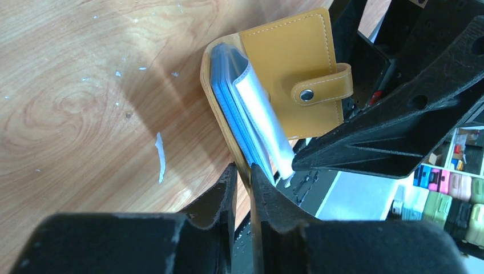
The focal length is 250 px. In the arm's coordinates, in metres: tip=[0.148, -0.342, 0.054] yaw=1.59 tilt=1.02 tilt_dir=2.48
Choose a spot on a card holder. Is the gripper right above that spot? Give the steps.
Card holder: pixel (287, 48)
Spot straight below the gripper: (198, 154)
Error right in the image ≈ 0.041 m
Error up in the image ≈ 0.075 m
Image right, in the arm's axes = (cos(yaw), sin(yaw)) = (cos(1.59), sin(1.59)) = (-0.019, 1.000)
Image up, in the arm's axes = (-sin(yaw), cos(yaw)) = (-1.000, -0.019)
Move = error right × image right + error up × image up = 0.041 × (-0.019, 1.000) + 0.075 × (-1.000, -0.019) = (-0.076, 0.040) m
New position = tip + move = (0.148, -0.342) + (-0.076, 0.040) = (0.072, -0.302) m
Length of the move = √((-0.076)² + 0.040²) = 0.086 m
Lined up (within 0.02 m)? 0.086 ≥ 0.02, so no
